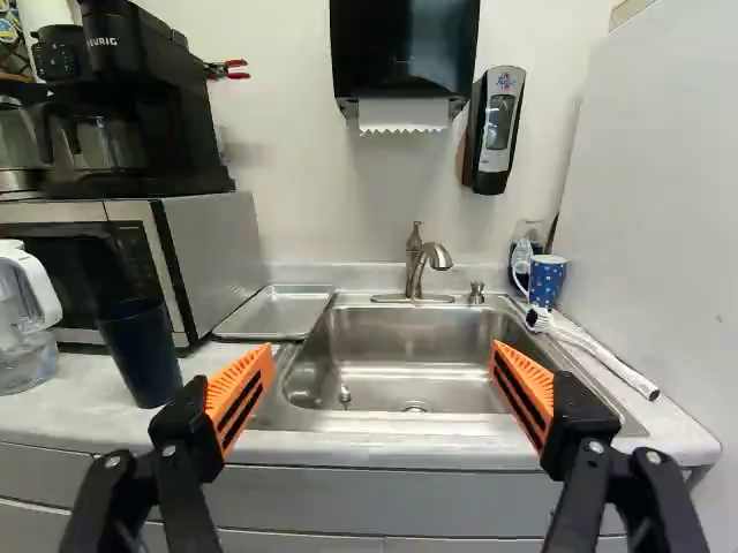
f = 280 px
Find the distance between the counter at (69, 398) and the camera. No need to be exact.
471 millimetres
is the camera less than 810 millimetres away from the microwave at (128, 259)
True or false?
true
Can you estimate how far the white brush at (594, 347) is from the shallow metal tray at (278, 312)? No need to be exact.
762 millimetres
